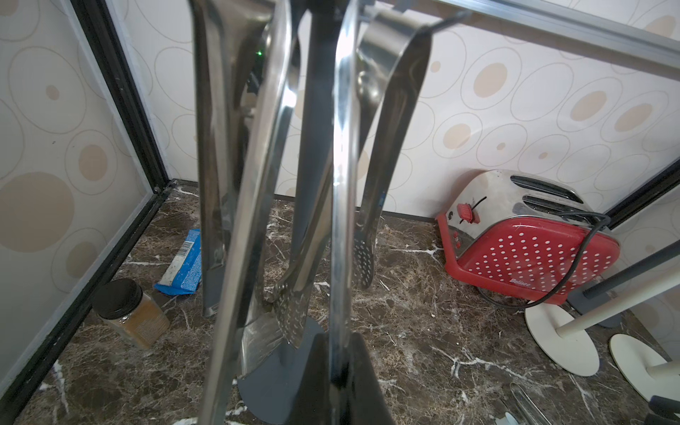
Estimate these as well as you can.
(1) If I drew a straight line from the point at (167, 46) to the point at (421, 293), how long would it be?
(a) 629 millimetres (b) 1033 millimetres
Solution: a
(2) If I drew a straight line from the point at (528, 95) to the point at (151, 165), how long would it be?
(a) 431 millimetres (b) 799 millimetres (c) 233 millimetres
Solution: b
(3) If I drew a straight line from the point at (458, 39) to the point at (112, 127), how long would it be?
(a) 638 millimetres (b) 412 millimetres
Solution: a
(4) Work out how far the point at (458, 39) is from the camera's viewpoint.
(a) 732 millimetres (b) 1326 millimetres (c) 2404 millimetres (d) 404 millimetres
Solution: d
